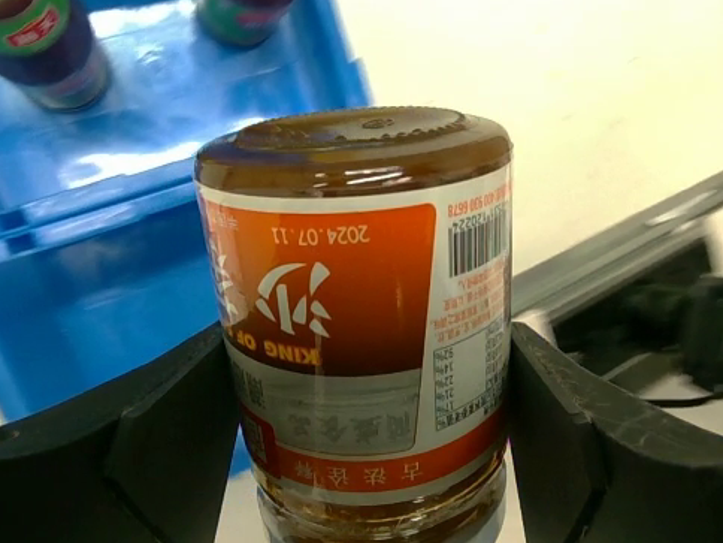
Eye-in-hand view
How far back from the lens is the point at 64,255, in centimeters?
=> 37.1 cm
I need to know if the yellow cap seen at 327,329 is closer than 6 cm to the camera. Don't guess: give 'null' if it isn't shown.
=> null
Seen from the camera, which is farther off, the point at 686,428 or the point at 17,190?
=> the point at 17,190
